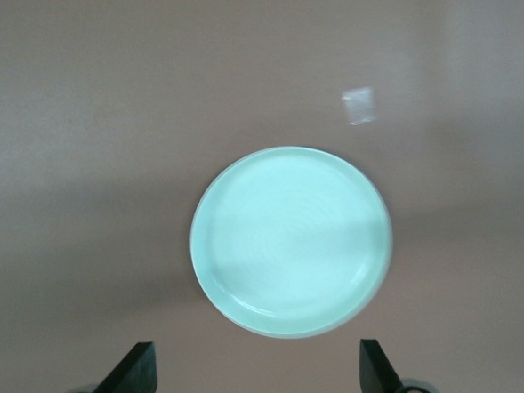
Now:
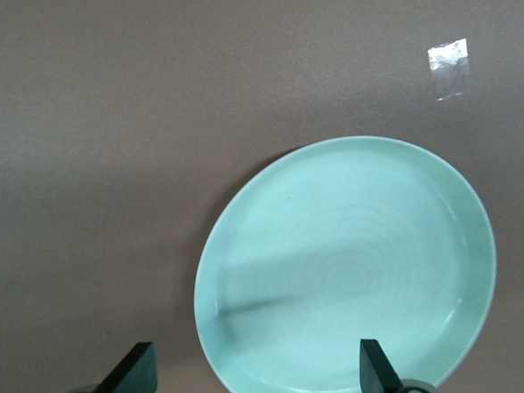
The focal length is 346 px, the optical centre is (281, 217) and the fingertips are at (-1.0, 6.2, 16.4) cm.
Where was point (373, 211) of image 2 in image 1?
[308, 194]
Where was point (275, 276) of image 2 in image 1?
[245, 239]
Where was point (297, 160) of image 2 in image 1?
[256, 160]
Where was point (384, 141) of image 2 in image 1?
[311, 150]
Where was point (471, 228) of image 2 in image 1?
[374, 209]
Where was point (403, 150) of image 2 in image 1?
[324, 157]
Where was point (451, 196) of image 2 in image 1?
[359, 187]
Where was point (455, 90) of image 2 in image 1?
[362, 118]
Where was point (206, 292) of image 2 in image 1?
[200, 252]
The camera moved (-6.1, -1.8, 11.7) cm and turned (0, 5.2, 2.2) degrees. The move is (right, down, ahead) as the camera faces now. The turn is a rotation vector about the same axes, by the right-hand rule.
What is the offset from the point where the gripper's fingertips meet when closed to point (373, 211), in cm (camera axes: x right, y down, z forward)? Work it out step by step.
Match in image 1: (308, 194)
Lens distortion: small
Corrected for the turn = (308, 194) rotated by (0, -5.2, -2.2) degrees = (276, 194)
Parallax in x = 276 - 373 = -97 px
Pixels from centre = 276 - 281 = -5 px
Depth = (focal length · move right - pixels from centre · move ahead) / parallax = (346 · (-6.1) - (-5) · 11.7) / (-97) = (-2110.6 - (-58.5)) / (-97) = -2052.1 / (-97) = 21.2 cm
Right of the camera = (x - centre x) · depth / focal length = (373 - 281) · 21.2 / 346 = 5.6 cm
Down from the camera = (y - centre y) · depth / focal length = (211 - 217) · 21.2 / 346 = -0.4 cm
Offset = (right, down, depth) - fingertips = (5.6, -0.4, 21.2) - (-1.0, 6.2, 16.4) = (6.6, -6.6, 4.8) cm
Between the fingers? no
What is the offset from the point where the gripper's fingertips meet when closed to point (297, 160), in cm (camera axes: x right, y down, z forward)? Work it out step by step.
Match in image 1: (256, 160)
Lens distortion: small
Corrected for the turn = (256, 160) rotated by (0, -5.2, -2.2) degrees = (222, 161)
Parallax in x = 222 - 297 = -75 px
Pixels from centre = 222 - 281 = -59 px
Depth = (focal length · move right - pixels from centre · move ahead) / parallax = (346 · (-6.1) - (-59) · 11.7) / (-75) = (-2110.6 - (-690.3)) / (-75) = -1420.3 / (-75) = 18.9 cm
Right of the camera = (x - centre x) · depth / focal length = (297 - 281) · 18.9 / 346 = 0.9 cm
Down from the camera = (y - centre y) · depth / focal length = (160 - 217) · 18.9 / 346 = -3.1 cm
Offset = (right, down, depth) - fingertips = (0.9, -3.1, 18.9) - (-1.0, 6.2, 16.4) = (1.9, -9.3, 2.5) cm
Between the fingers? no
